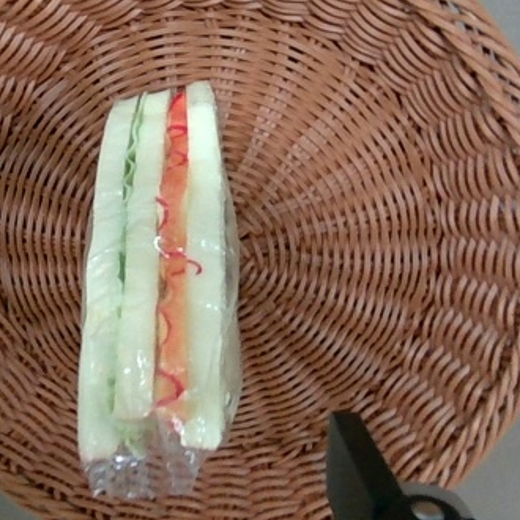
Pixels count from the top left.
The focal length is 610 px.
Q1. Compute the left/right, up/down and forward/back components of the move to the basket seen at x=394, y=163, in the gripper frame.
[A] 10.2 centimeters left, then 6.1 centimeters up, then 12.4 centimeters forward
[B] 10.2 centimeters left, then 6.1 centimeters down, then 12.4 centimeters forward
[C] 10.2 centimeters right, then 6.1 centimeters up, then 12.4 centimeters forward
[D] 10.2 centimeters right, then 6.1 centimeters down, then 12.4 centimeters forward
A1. C

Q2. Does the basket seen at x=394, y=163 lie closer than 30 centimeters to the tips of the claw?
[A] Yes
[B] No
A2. A

